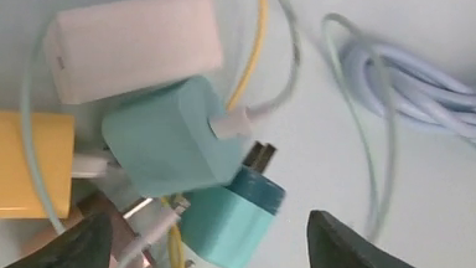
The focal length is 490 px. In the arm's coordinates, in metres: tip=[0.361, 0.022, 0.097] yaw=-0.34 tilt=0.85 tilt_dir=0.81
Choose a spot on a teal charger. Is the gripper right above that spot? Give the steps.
Teal charger: at (167, 140)
Spot straight below the gripper: (157, 191)
Offset right in the picture ≈ 0.001 m
Offset up in the picture ≈ 0.022 m
Picture right, in the arm's axes = (cos(yaw), sin(yaw)) = (cos(-0.34), sin(-0.34)) = (0.943, -0.333)
Picture up, in the arm's axes = (-sin(yaw), cos(yaw)) = (0.333, 0.943)
Move = offset right * picture right + offset up * picture up = 0.001 * (0.943, -0.333) + 0.022 * (0.333, 0.943) = (0.008, 0.020) m
Goal = tip + move = (0.361, 0.022) + (0.008, 0.020) = (0.369, 0.042) m
Length of the move = sqrt(0.008^2 + 0.020^2) = 0.022 m
Lined up (within 0.02 m)? 0.022 >= 0.02, so no
